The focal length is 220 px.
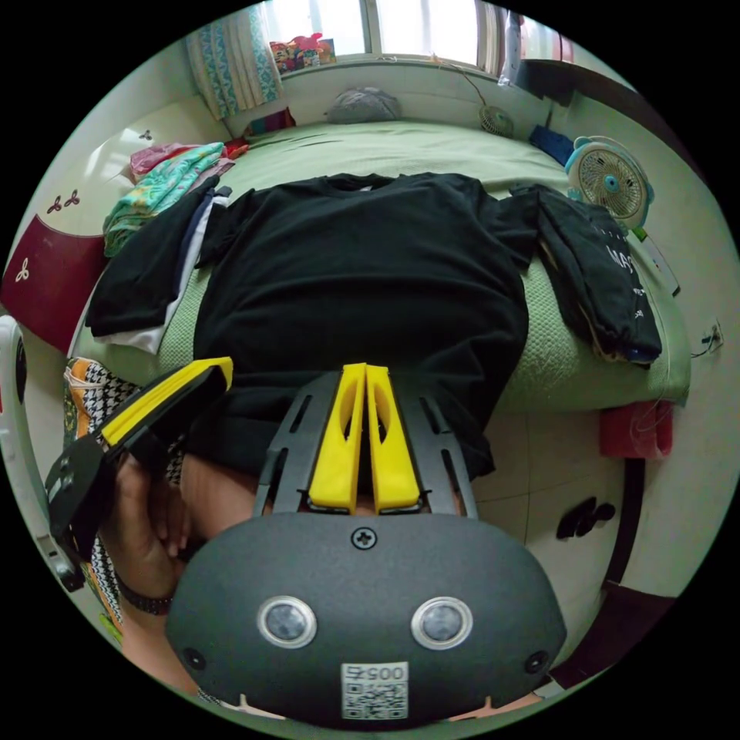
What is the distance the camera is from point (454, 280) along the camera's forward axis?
22.2 centimetres

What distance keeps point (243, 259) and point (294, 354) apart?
0.192 meters

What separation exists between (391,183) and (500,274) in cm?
26.3

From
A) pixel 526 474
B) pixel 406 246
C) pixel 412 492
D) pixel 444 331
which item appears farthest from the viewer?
pixel 526 474

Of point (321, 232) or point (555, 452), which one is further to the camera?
point (555, 452)

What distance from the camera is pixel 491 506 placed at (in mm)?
535

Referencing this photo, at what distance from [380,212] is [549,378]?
0.324 metres

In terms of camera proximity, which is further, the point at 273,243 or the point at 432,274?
the point at 273,243

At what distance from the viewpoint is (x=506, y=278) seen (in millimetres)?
213

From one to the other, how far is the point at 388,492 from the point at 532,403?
266 mm

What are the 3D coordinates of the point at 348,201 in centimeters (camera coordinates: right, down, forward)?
(-4.0, -27.9, 28.3)

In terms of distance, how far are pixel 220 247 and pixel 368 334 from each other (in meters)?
0.307

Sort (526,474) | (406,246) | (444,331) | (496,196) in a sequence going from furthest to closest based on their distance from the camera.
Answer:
(526,474)
(496,196)
(406,246)
(444,331)

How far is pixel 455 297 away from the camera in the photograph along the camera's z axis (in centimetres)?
21.8

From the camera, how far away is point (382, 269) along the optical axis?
0.237m

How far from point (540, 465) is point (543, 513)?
0.592ft

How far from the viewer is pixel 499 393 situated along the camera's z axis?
8.43 inches

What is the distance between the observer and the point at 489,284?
8.68 inches

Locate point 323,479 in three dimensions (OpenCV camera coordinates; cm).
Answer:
(-1.6, 3.4, 6.3)

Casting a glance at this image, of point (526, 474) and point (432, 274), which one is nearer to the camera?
point (432, 274)

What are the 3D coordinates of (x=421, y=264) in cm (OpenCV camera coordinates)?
(5.9, -13.1, 23.6)

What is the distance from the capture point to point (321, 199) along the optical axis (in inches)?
11.77

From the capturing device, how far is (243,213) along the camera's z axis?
28.2 centimetres
